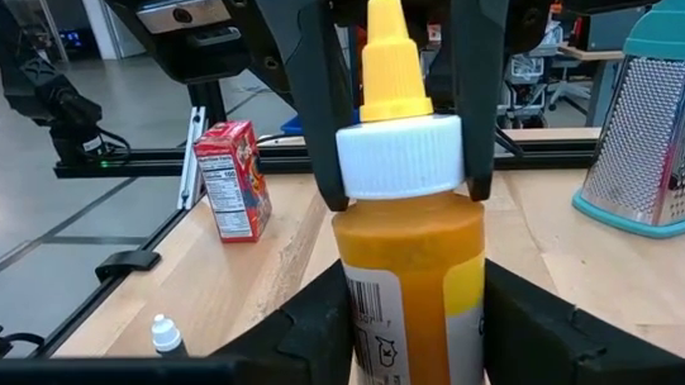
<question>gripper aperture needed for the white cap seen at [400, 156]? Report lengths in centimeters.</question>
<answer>About 1.5 centimeters across.</answer>
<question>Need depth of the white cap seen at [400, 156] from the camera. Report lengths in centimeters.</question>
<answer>About 7.9 centimeters.</answer>
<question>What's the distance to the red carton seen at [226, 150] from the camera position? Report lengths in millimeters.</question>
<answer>Somewhere near 408 millimeters.</answer>
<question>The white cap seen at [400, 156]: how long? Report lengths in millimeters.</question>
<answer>It measures roughly 25 millimeters.</answer>
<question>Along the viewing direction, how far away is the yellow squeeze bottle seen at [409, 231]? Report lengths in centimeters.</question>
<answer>That's 7.9 centimeters.</answer>
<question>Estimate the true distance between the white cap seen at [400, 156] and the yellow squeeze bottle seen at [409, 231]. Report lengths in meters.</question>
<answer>Around 0.014 meters, point to point.</answer>
